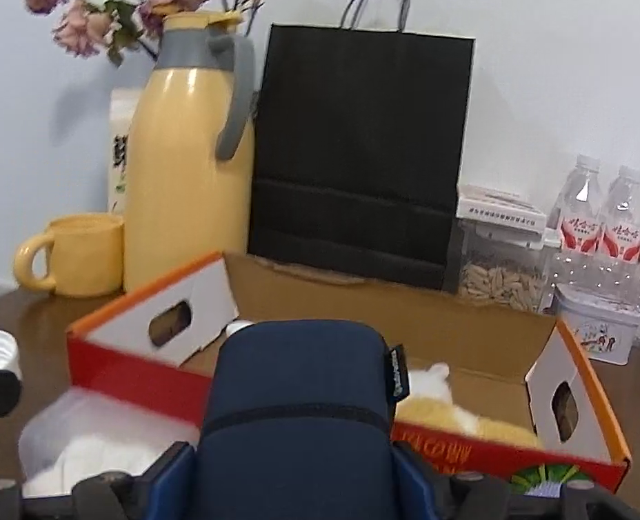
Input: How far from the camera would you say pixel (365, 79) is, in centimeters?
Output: 56.9 centimeters
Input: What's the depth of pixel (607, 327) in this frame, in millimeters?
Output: 515 millimeters
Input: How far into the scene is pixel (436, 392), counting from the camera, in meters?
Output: 0.309 meters
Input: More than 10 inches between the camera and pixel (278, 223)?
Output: yes
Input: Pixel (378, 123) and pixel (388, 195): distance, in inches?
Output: 3.3 inches
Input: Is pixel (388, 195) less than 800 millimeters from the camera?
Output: yes
